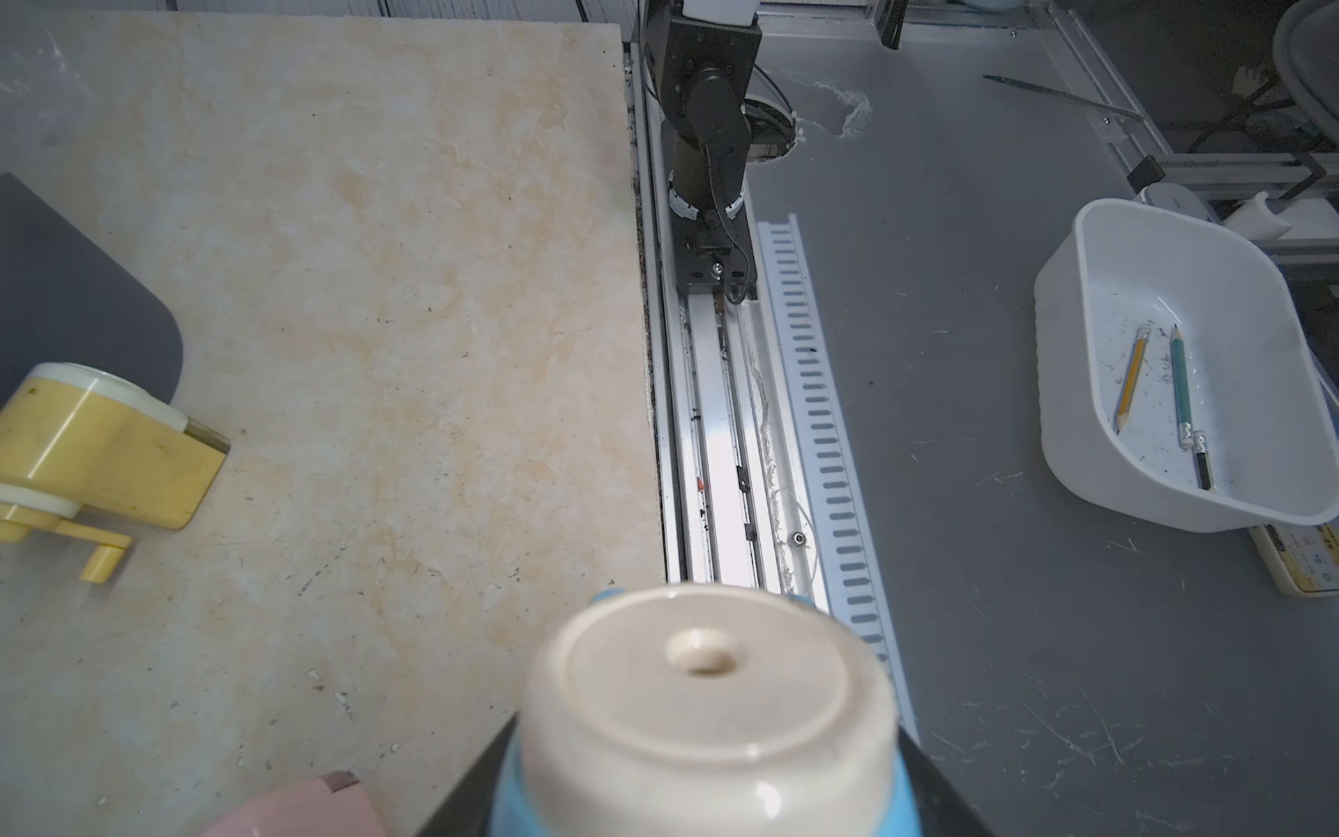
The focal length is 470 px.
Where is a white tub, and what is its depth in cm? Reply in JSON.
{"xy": [1141, 266], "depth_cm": 41.2}
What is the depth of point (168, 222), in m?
0.380
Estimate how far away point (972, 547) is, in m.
0.328
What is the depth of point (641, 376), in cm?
36.4
